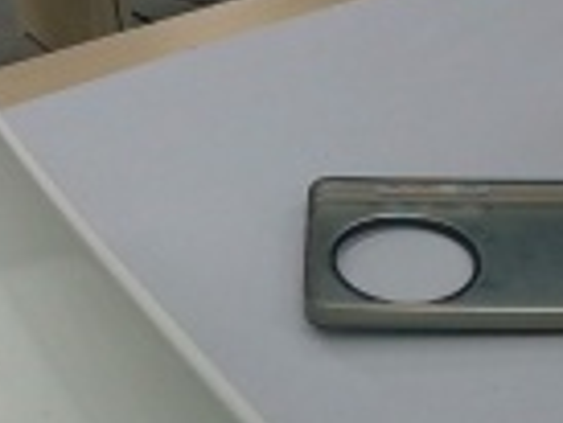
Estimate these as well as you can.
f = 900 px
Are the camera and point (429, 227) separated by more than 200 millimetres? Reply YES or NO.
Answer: YES
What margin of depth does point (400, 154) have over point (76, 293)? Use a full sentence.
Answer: The camera's distance to point (400, 154) is greater than its distance to point (76, 293) by 187 millimetres.
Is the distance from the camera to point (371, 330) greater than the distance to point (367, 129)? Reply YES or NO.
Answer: NO
